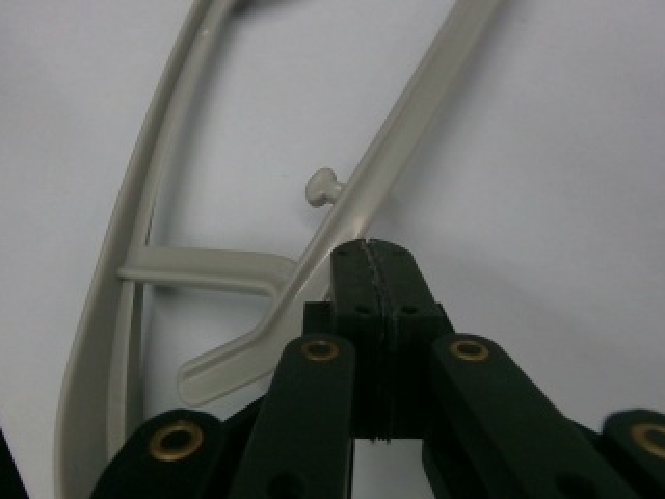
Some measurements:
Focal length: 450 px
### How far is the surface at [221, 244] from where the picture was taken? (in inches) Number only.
5.3

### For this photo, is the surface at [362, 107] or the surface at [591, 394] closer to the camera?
surface at [591, 394]

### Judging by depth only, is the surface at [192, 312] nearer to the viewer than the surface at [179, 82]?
yes

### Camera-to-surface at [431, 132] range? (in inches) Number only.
4.7

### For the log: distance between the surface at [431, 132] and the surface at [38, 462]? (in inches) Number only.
5.6

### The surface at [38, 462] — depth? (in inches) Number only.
5.0

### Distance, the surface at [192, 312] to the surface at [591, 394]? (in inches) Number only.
3.7

